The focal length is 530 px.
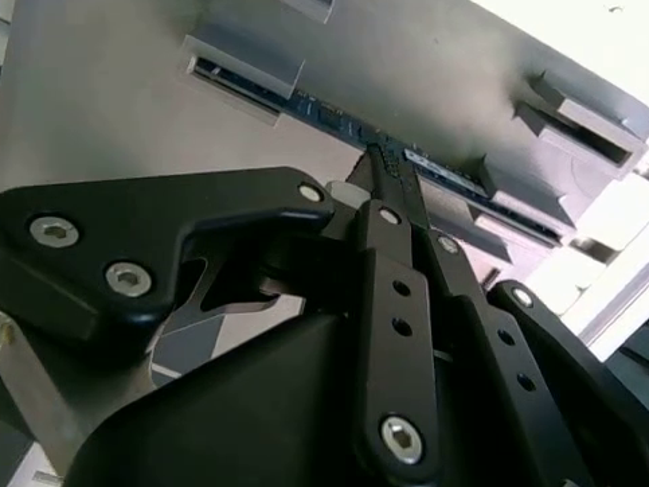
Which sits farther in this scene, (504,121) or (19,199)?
(504,121)

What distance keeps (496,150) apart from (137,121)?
0.434 ft

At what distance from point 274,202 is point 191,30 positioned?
8.1 centimetres

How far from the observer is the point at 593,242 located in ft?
0.730

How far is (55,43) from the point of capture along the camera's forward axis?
0.181 meters

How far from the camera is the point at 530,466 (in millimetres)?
71

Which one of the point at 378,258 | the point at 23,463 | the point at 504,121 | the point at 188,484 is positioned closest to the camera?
the point at 188,484

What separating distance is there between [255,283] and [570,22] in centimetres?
14.0

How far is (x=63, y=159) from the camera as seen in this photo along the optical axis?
206 mm

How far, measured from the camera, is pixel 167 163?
8.01 inches

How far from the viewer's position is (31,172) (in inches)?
8.25

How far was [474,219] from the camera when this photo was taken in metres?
0.183

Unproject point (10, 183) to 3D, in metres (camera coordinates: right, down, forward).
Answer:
(-0.124, -0.024, 0.213)

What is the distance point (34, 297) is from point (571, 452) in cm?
7.8

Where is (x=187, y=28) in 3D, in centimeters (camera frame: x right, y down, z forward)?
(-4.6, -7.2, 17.6)

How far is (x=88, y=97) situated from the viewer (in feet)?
0.627

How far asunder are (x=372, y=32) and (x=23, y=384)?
0.143 meters

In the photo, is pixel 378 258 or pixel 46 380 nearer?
pixel 46 380

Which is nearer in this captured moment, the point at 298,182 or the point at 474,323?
the point at 474,323

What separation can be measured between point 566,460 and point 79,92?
0.188 m

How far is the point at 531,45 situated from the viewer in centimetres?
17.2

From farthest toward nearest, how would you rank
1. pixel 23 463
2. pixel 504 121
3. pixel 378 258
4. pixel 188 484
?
1. pixel 504 121
2. pixel 23 463
3. pixel 378 258
4. pixel 188 484

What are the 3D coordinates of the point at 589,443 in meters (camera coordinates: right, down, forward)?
(0.048, 0.036, 0.096)
